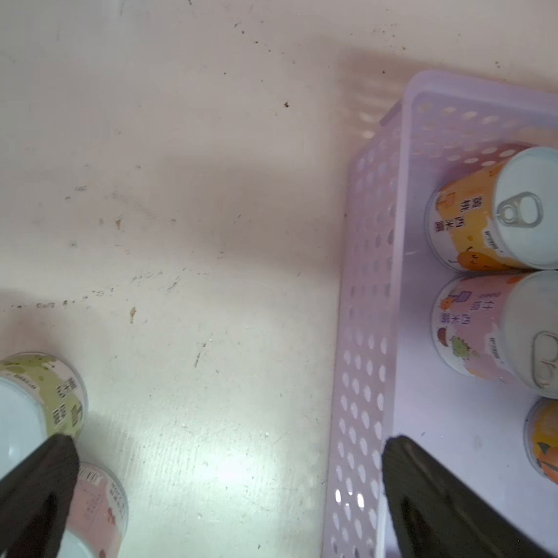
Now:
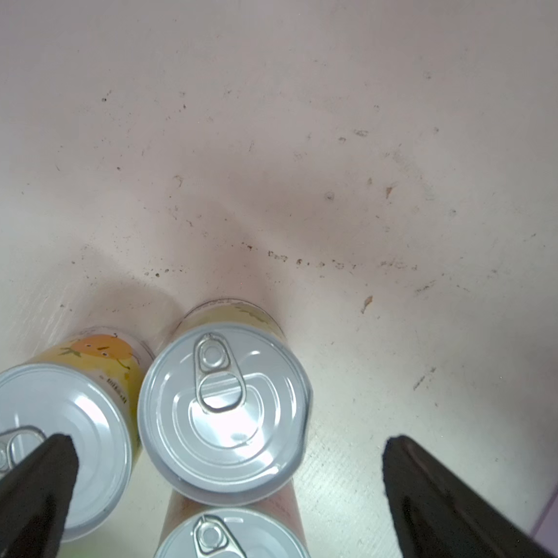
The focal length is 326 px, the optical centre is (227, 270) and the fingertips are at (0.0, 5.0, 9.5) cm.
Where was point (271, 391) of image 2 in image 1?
[7, 419]
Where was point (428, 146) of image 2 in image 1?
[137, 180]
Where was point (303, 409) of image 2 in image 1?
[44, 423]
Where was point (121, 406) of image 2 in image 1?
out of view
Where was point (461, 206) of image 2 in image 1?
[178, 214]
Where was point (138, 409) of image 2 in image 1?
out of view
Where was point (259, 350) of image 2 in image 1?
out of view
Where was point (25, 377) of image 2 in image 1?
out of view
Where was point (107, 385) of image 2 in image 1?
out of view
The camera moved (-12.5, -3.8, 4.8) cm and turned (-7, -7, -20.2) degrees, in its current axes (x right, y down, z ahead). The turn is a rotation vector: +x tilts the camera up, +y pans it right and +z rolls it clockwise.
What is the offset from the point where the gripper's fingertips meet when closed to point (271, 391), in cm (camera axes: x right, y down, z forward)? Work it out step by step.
In image 1: (7, 419)
Lens distortion: small
Without the rotation = (7, 419) rotated by (7, 7, 20.2) degrees = (39, 297)
Disparity in x = 39 - 271 = -232 px
Pixels from centre = 39 - 227 = -188 px
Depth = (focal length · move right - pixels from centre · move ahead) / disparity = (326 · (-12.5) - (-188) · 4.8) / (-232) = (-4075 - (-902.4)) / (-232) = -3172.6 / (-232) = 13.7 cm
Right of the camera ≈ 1.8 cm
Down from the camera ≈ 4.8 cm
From the fingertips = (right, down, depth) - fingertips = (1.8, 4.8, 13.7) - (0.0, 5.0, 9.5) = (1.8, -0.2, 4.2) cm
Between the fingers? no
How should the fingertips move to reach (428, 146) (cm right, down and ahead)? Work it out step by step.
In image 1: (137, 180)
Lens distortion: small
Without the rotation = (137, 180) rotated by (7, 7, 20.2) degrees = (219, 119)
Disparity in x = 219 - 428 = -209 px
Pixels from centre = 219 - 227 = -8 px
Depth = (focal length · move right - pixels from centre · move ahead) / disparity = (326 · (-12.5) - (-8) · 4.8) / (-209) = (-4075 - (-38.4)) / (-209) = -4036.6 / (-209) = 19.3 cm
Right of the camera ≈ 11.9 cm
Down from the camera ≈ -6.8 cm
From the fingertips = (right, down, depth) - fingertips = (11.9, -6.8, 19.3) - (0.0, 5.0, 9.5) = (11.9, -11.8, 9.8) cm
Between the fingers? no
